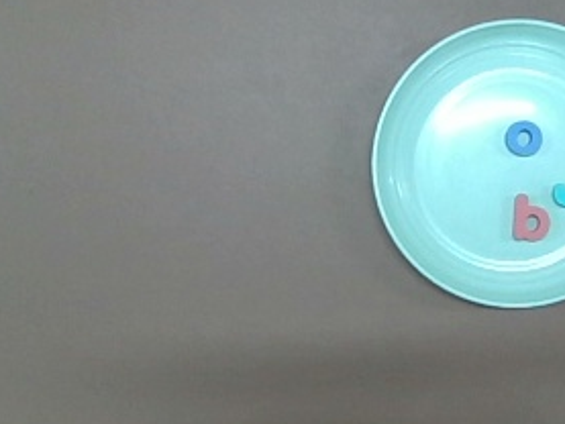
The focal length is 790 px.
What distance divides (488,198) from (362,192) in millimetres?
90

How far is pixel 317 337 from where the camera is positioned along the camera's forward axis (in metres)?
0.574

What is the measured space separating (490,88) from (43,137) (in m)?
0.324

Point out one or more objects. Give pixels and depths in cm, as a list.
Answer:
- green plate (421,223): 54.8 cm

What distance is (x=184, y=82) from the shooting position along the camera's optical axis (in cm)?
58.0

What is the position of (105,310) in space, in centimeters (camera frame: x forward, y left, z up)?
(59.3, 12.8, -7.2)

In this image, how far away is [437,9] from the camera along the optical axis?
1.822ft

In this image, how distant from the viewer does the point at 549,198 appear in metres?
0.542

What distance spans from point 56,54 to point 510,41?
0.326m

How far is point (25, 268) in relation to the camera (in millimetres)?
600

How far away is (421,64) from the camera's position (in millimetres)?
534

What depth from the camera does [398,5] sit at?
1.833 ft

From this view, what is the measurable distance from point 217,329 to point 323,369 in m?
0.083

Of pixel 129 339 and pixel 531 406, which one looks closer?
pixel 531 406

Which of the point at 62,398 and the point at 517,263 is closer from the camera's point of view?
the point at 517,263

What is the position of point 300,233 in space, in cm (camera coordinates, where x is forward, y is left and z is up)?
(57.3, -1.4, -1.5)

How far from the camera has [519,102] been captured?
541 millimetres

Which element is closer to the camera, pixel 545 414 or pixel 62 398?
pixel 545 414
